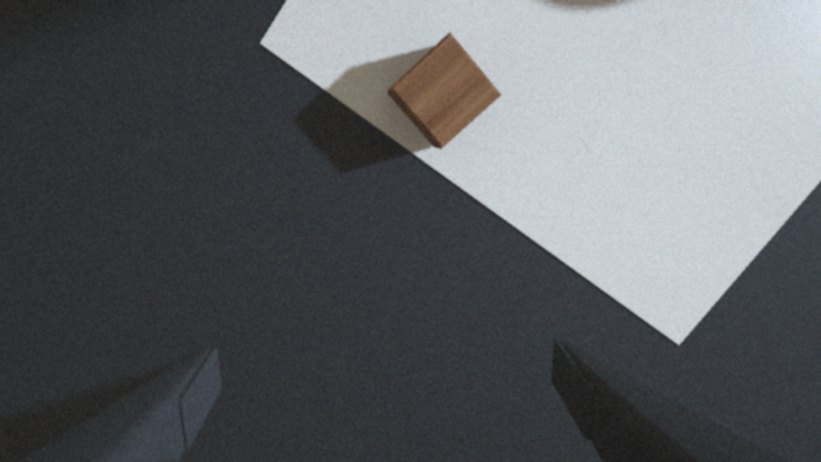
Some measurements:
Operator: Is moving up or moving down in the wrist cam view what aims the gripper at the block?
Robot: up
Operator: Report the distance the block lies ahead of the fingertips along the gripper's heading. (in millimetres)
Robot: 76
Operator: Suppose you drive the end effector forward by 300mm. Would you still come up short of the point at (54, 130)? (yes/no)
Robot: no
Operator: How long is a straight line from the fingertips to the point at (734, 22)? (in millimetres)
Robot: 225
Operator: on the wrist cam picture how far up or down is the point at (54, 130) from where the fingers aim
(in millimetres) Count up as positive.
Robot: +65
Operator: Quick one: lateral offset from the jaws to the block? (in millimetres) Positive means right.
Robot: +24
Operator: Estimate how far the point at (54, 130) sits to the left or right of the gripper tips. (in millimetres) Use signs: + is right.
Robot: -155
